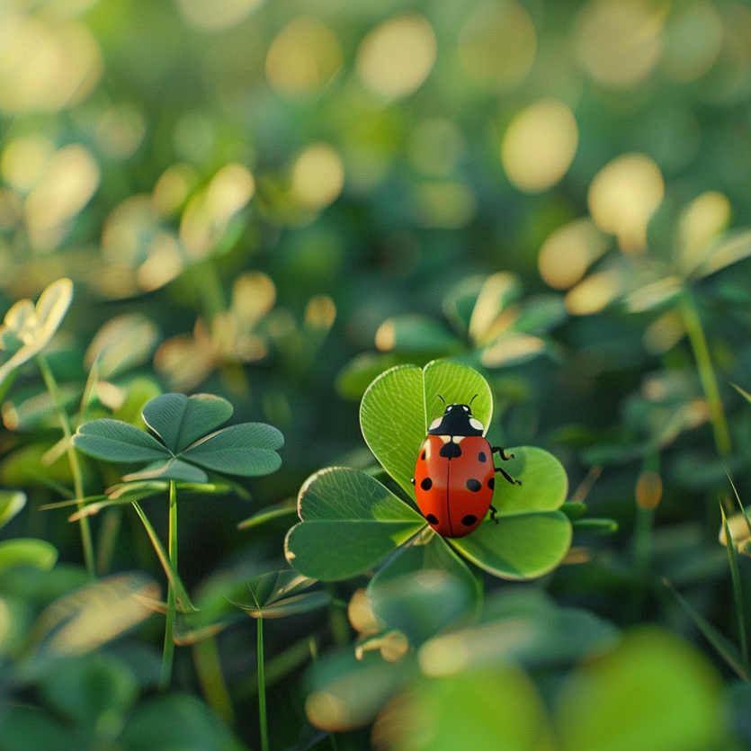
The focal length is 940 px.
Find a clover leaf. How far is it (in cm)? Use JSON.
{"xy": [389, 520], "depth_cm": 5.7}
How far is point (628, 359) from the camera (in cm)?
8.2
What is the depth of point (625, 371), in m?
0.081
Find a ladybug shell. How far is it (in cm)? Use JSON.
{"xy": [453, 482], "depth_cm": 5.3}
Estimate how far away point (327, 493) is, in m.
0.055
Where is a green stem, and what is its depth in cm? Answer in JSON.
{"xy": [72, 464], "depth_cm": 6.5}
